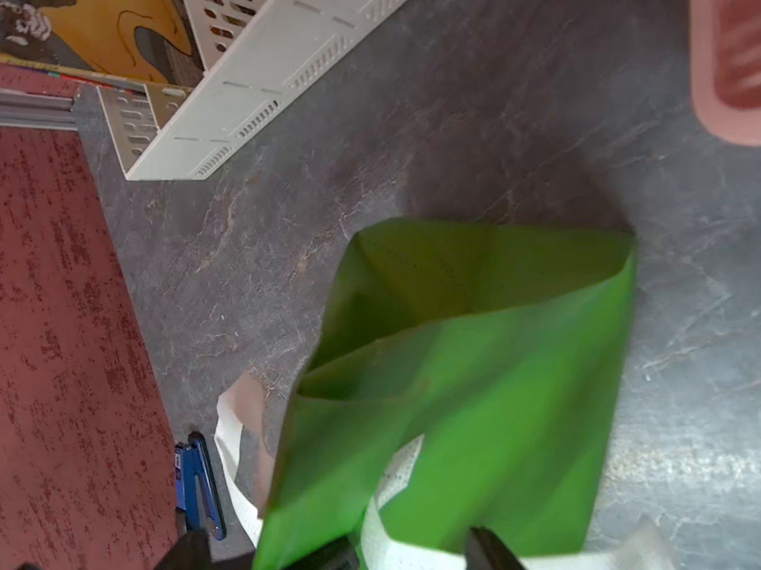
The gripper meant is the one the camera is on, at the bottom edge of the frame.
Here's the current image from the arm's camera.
Tell me how much farther the gripper must advance to line up with the yellow picture book. Report lengths in meters.

0.240 metres.

For a straight-on approach to the yellow picture book, what lateral and vertical repositioning does the gripper need first in meters?

Left by 0.155 metres / up by 0.129 metres.

